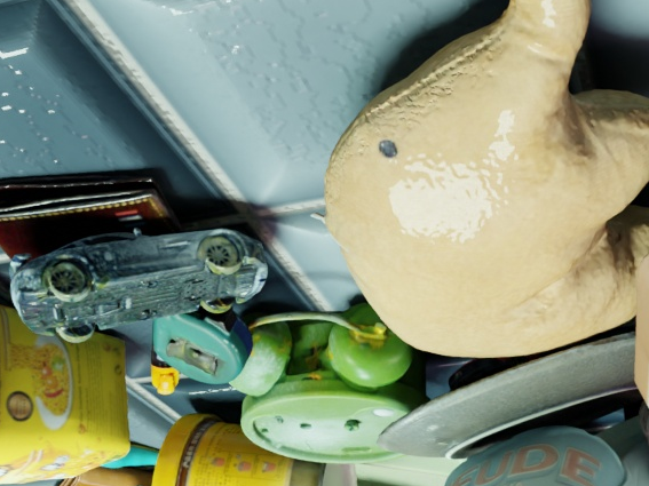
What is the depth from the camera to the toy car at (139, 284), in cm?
49.9
